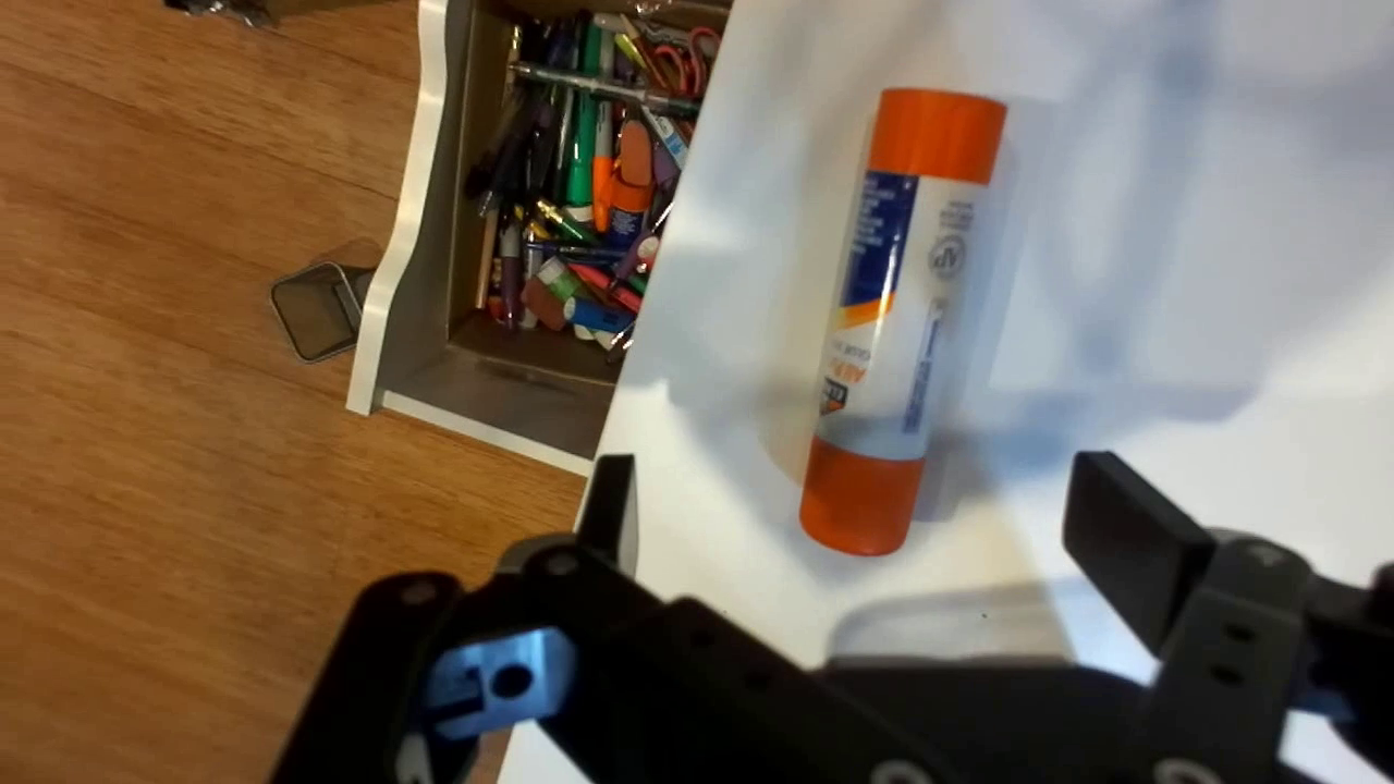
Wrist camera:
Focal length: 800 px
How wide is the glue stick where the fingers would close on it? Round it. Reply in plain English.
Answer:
About 3cm across.
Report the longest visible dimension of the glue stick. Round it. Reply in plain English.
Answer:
Roughly 11cm.
